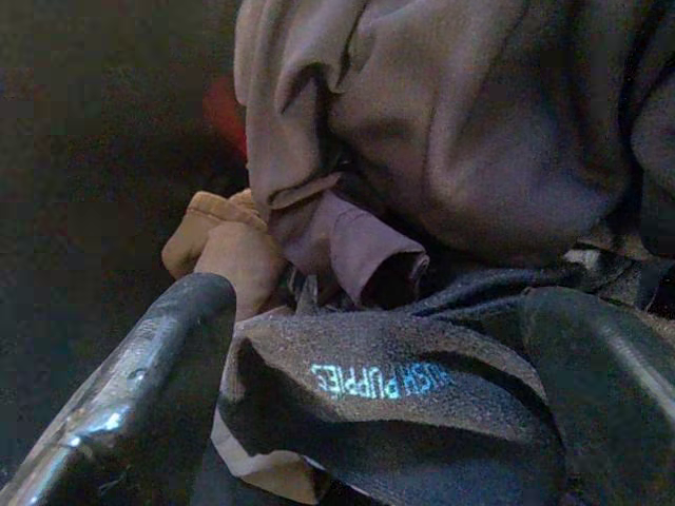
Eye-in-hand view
Input: Which of the point at (338, 253) and the point at (522, 323) is at the greater distance from the camera?
Output: The point at (338, 253).
Input: Which of the point at (346, 164) and the point at (187, 415) is at the greater distance from the camera?
Output: The point at (346, 164).
Input: Which of the point at (517, 111) and the point at (382, 240) is at the greater distance from the camera?
Output: The point at (382, 240).
Input: Which of the point at (85, 389) and the dark sock at (390, 385) is at the greater distance from the camera?
Output: The dark sock at (390, 385).
Input: Distance, the dark sock at (390, 385) to the point at (338, 253)?
Output: About 63 millimeters.
